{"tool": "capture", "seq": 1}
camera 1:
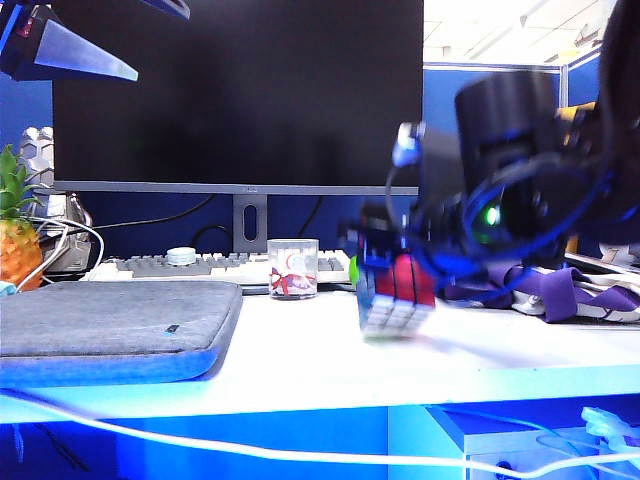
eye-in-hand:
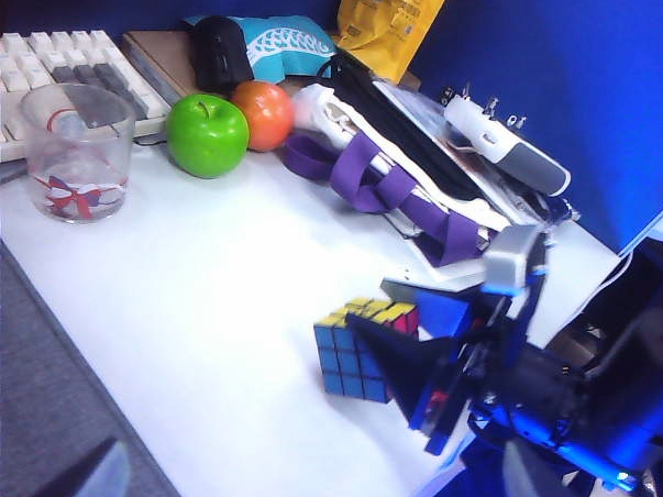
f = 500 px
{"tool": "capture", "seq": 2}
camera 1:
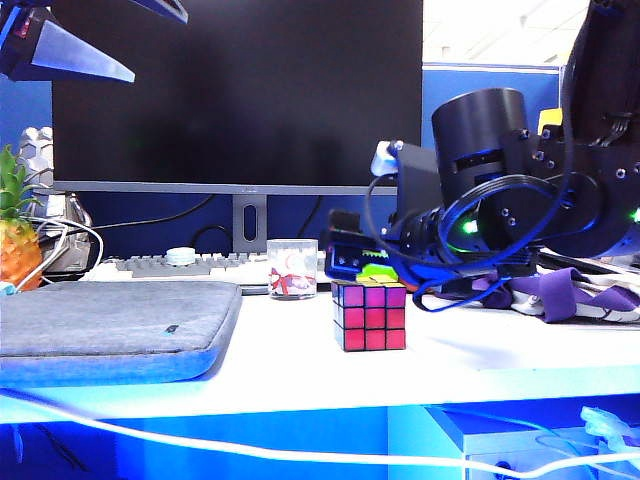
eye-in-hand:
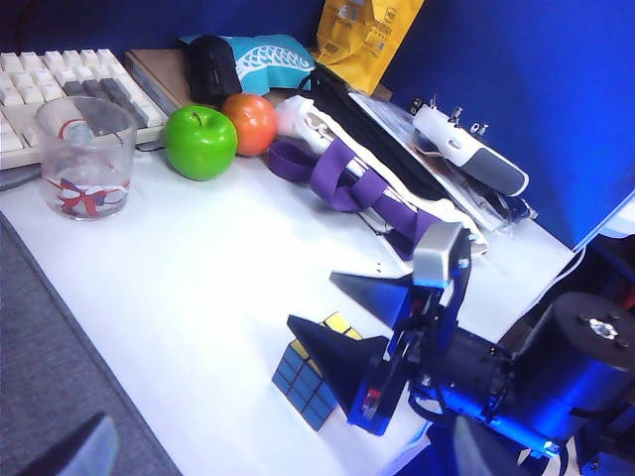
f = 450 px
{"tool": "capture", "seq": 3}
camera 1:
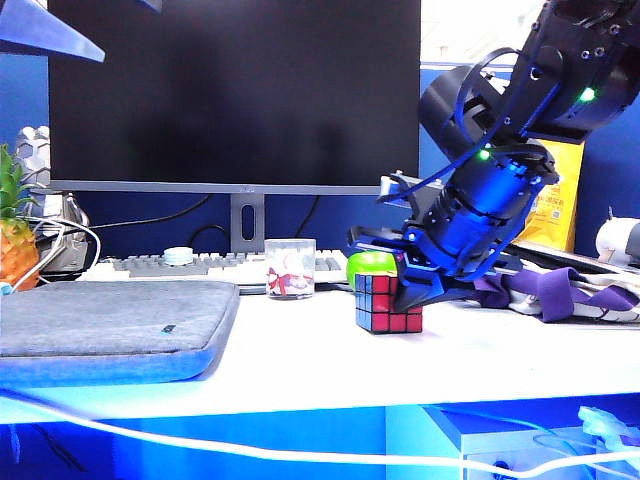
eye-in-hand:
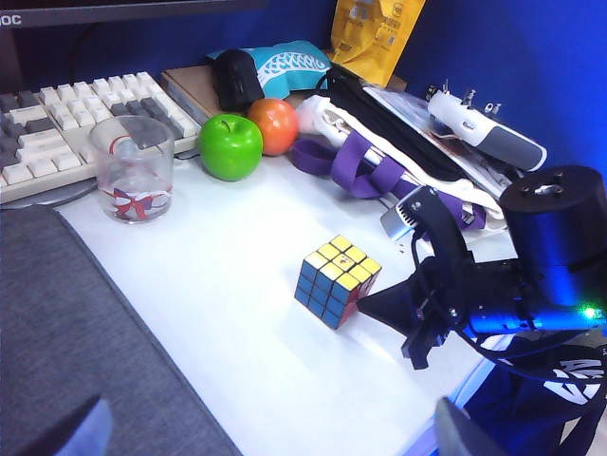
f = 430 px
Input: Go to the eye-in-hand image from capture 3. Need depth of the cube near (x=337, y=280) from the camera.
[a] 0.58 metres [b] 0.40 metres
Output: [b] 0.40 metres
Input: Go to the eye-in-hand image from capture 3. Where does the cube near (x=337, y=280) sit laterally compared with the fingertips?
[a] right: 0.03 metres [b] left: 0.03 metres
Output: [a] right: 0.03 metres
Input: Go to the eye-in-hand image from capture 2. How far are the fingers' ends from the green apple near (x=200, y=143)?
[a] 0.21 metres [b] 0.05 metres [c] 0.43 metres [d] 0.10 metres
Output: [c] 0.43 metres
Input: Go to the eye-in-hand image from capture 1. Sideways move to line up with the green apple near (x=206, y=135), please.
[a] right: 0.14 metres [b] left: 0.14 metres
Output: [b] left: 0.14 metres
